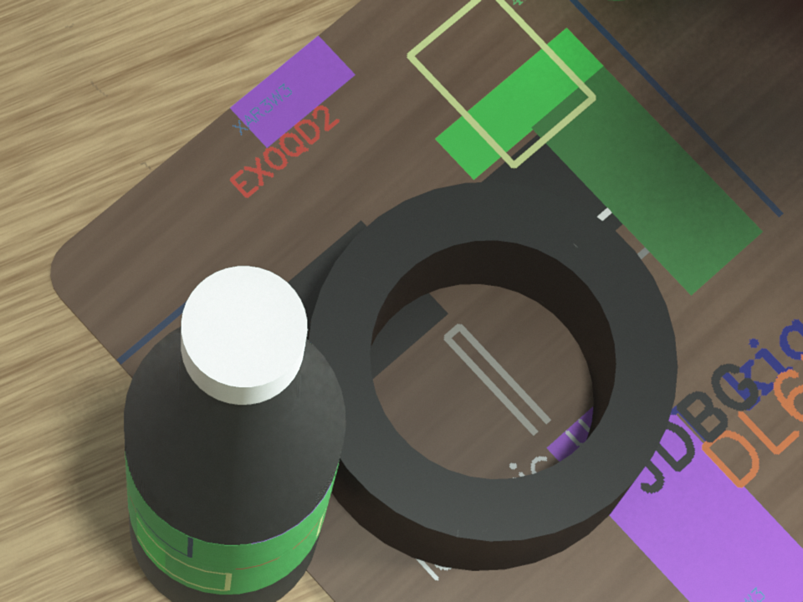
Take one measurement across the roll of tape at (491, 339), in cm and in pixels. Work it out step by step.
Physical span ≈ 12.1 cm
Endpoints: (467, 183), (526, 564)
Span in the image = √((526 − 467)² + (564 − 183)²) = 386 px
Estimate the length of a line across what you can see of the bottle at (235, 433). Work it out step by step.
Physical span ≈ 5.9 cm
Endpoints: (124, 433), (344, 433)
Span in the image = 344 − 124 = 220 px
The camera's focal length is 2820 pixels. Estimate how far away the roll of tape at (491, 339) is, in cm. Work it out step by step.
Distance = focal length × physical span / span in the image = 2820 × 12.1 / 386 = 88.4 cm
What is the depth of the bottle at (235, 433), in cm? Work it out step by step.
Distance = focal length × physical span / span in the image = 2820 × 5.9 / 220 = 75.6 cm
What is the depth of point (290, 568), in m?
0.84
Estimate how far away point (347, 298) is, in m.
0.87
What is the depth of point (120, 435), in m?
0.90
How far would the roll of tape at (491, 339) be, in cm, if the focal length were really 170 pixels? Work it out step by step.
Distance = focal length × physical span / span in the image = 170 × 12.1 / 386 = 5.3 cm
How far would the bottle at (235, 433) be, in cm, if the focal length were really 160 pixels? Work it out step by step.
Distance = focal length × physical span / span in the image = 160 × 5.9 / 220 = 4.3 cm
